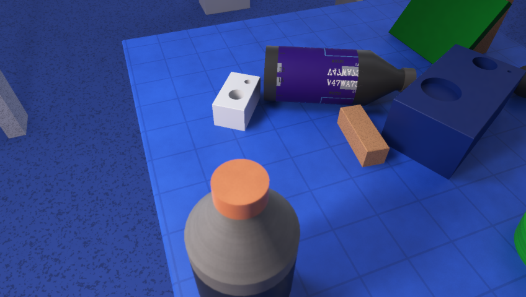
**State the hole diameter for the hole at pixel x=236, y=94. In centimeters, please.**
1.9cm

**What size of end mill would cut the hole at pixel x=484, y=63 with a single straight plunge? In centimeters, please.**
2.7cm

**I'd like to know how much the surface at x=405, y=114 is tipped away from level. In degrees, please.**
90°

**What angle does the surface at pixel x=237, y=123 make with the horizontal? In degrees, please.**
90°

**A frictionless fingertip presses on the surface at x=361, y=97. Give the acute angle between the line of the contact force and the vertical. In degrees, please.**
82°

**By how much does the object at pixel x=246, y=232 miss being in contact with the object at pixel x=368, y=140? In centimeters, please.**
15.0cm

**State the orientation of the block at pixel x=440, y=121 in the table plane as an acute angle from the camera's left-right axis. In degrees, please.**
46°

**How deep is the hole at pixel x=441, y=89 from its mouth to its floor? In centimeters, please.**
0.8cm

